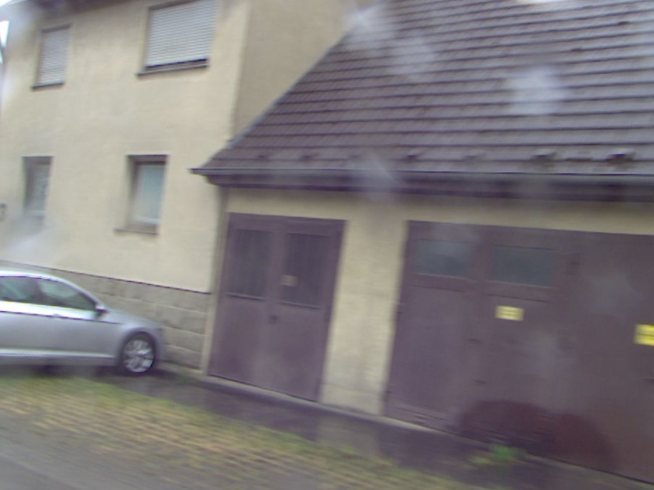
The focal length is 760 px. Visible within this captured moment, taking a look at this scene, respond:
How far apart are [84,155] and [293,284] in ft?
20.2

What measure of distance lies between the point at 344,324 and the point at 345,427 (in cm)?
159

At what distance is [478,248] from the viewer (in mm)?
9659

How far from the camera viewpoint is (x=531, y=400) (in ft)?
29.3

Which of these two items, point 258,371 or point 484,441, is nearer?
point 484,441

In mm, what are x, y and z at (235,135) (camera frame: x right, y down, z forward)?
(-1528, -1729, 12712)

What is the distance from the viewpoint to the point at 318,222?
11.4 meters

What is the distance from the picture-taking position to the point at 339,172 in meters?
10.5

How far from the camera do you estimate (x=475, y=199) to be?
32.2 feet

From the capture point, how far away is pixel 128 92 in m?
14.6

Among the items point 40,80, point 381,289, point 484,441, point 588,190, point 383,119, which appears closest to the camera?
point 588,190

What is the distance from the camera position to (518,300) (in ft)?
30.3

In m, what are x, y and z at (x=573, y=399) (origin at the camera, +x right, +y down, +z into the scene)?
(2.78, 1.69, 8.66)

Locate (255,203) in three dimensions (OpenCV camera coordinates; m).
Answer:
(-1.16, -0.63, 12.24)

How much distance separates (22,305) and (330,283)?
4.26 metres

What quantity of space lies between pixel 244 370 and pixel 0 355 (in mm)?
3633

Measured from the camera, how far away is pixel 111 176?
14620mm

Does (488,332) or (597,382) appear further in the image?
(488,332)

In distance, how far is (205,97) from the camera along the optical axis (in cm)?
1320

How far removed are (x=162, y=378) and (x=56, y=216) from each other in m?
5.49

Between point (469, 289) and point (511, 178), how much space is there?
59.5 inches

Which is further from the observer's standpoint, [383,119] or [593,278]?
[383,119]

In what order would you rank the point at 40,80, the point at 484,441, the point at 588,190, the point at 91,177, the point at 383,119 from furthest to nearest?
the point at 40,80 > the point at 91,177 > the point at 383,119 > the point at 484,441 > the point at 588,190
